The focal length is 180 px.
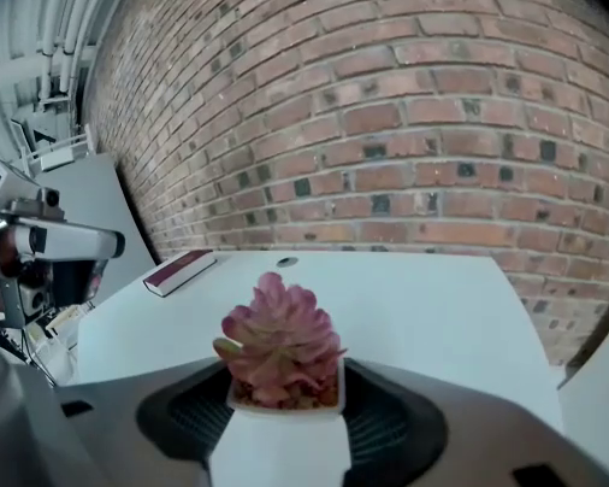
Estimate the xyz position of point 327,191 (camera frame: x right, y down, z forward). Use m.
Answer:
(0.054, -0.121, 0.414)

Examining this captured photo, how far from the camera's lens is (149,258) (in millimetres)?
982

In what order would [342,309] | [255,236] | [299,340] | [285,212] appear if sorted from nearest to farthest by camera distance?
[299,340], [342,309], [285,212], [255,236]

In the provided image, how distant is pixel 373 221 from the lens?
0.40 m

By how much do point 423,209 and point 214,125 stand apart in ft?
1.91

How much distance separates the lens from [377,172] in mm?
354

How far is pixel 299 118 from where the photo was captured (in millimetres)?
369

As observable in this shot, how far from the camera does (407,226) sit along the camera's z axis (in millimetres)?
368

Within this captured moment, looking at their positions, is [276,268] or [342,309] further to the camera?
[276,268]

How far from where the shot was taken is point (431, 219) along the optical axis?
0.34 metres

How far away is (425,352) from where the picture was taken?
0.17 m

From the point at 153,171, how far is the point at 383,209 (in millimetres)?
975

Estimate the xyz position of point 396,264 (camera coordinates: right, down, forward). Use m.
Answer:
(0.193, 0.040, 0.358)

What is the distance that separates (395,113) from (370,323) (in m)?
0.37

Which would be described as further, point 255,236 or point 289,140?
point 255,236

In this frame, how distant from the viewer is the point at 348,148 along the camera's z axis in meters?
0.36

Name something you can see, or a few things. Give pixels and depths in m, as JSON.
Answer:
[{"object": "white square pot", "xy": [287, 414], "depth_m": 0.057}]

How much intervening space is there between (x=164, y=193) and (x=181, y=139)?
1.044ft
